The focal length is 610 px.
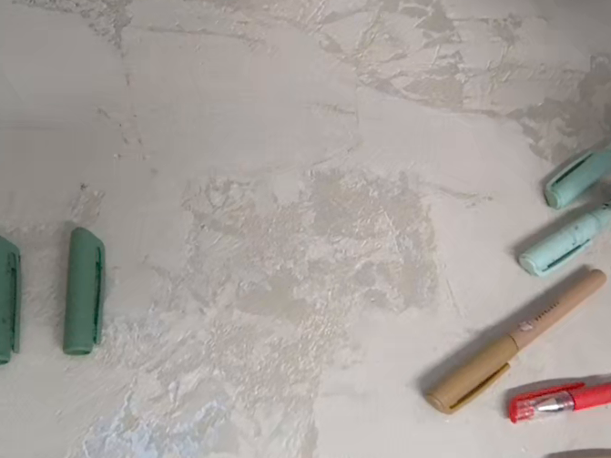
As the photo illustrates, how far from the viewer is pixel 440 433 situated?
0.317 metres

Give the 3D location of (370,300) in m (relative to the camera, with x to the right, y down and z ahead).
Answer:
(0.034, 0.036, 0.335)

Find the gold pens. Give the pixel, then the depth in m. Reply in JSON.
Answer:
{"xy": [514, 342], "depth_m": 0.333}

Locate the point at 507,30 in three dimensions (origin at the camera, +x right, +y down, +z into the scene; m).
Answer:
(0.142, -0.132, 0.436)

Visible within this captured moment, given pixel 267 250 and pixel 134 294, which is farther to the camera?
pixel 267 250

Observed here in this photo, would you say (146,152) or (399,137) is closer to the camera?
(146,152)

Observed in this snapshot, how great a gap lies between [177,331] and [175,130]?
0.357 ft

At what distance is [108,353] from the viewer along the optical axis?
294 millimetres

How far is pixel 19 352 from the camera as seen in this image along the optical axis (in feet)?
0.933

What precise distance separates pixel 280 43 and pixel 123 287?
176 mm

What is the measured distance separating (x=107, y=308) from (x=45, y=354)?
1.36 inches

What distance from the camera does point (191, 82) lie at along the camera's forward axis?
36.1cm

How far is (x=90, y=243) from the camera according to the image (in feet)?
0.983

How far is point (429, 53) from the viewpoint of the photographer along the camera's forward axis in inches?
16.22

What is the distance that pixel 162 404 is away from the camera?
29.0 centimetres

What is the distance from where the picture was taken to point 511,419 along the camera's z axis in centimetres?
32.3

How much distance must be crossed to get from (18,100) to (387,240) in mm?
217
